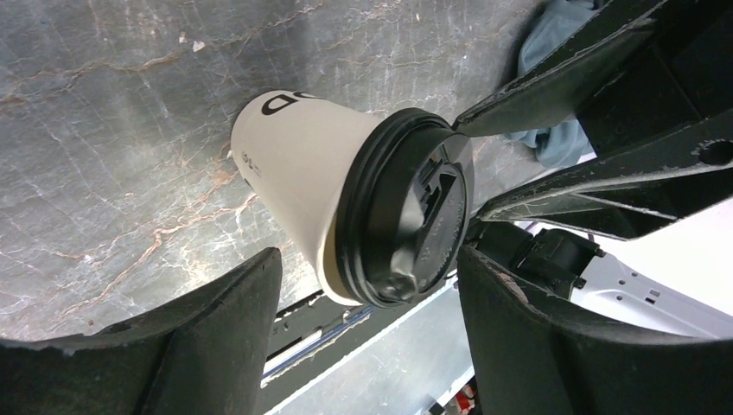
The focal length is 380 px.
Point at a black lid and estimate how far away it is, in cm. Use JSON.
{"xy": [403, 212], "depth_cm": 13.6}
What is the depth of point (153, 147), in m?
0.188
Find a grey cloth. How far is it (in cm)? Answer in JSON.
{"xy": [558, 143], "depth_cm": 46.0}
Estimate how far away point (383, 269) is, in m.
0.137
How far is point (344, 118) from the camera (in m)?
0.172
